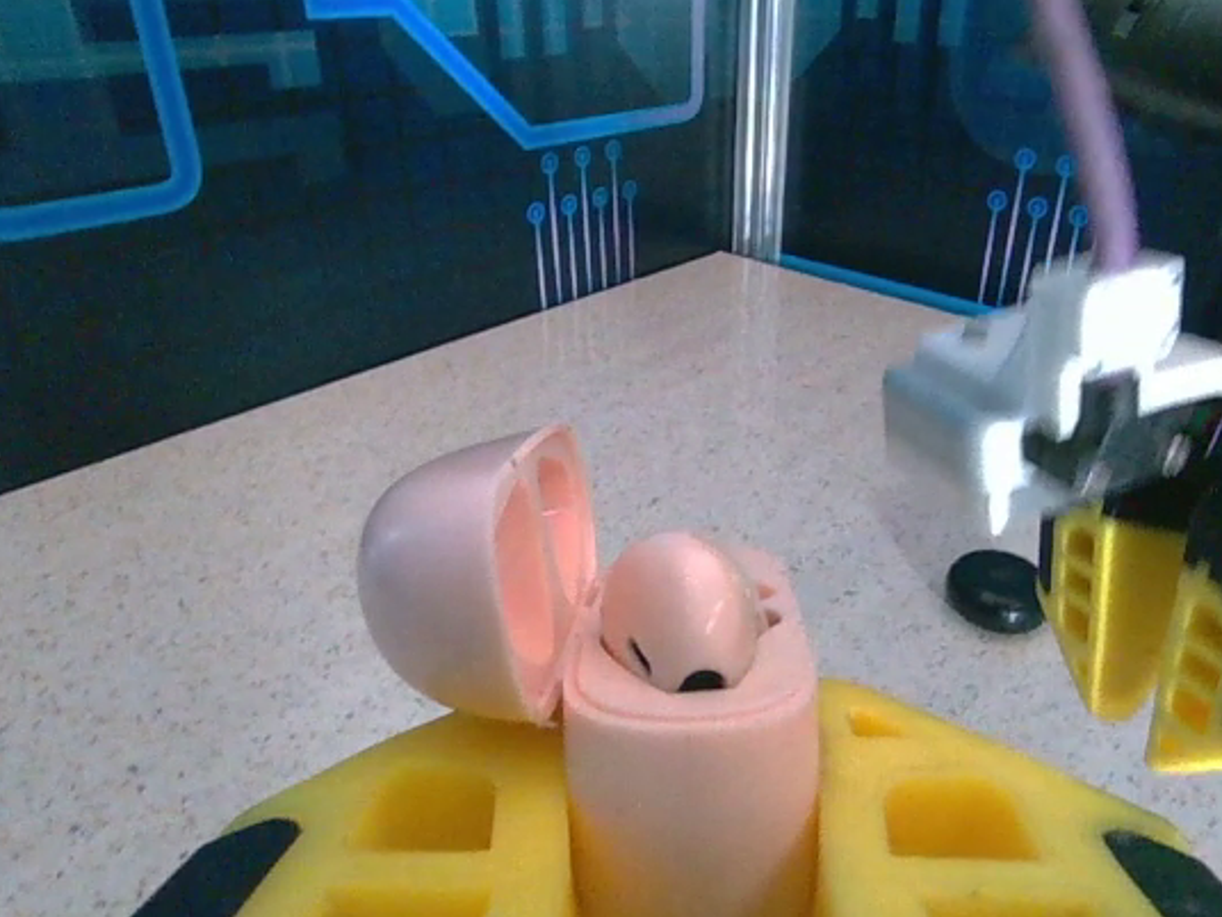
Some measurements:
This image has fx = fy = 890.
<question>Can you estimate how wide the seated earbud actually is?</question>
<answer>14 millimeters.</answer>
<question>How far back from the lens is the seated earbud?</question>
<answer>66 millimeters.</answer>
